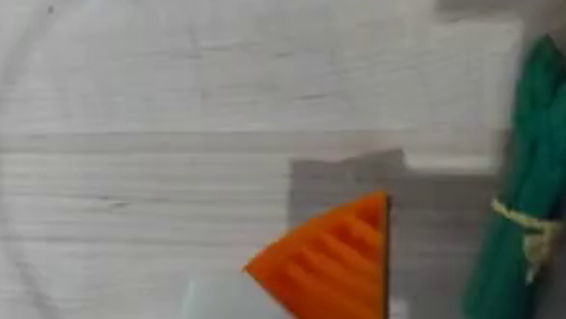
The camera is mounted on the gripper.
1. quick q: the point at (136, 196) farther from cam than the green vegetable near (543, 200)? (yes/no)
yes
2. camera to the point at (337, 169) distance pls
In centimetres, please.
About 24.2 cm.
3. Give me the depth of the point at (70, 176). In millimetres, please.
Its depth is about 267 mm.
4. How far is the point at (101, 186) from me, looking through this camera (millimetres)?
It's 265 mm away.
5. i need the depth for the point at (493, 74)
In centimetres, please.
About 22.3 cm from the camera.
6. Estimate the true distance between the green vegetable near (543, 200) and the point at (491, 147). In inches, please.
~1.1 in
